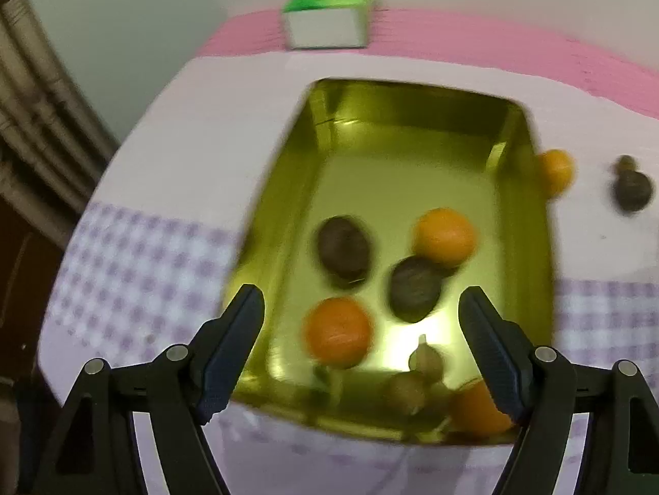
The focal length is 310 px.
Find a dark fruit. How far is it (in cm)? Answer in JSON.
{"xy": [416, 282], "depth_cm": 17.5}
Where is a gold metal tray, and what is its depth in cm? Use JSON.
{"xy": [371, 151], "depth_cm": 25.6}
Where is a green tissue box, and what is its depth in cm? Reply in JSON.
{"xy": [328, 12], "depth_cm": 31.0}
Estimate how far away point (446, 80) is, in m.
0.308
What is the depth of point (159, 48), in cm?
51.4
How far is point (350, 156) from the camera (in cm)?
25.4
